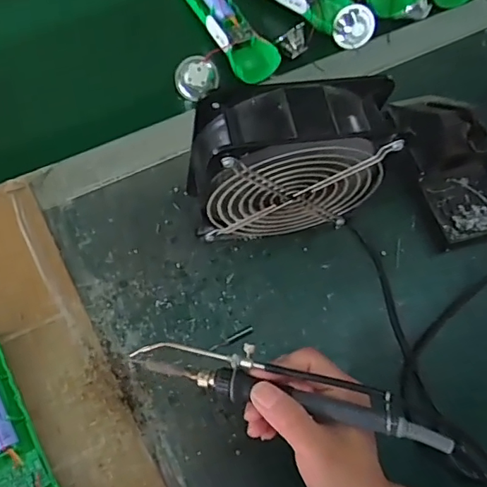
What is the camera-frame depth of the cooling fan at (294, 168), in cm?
42.5
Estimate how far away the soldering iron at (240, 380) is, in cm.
33.3
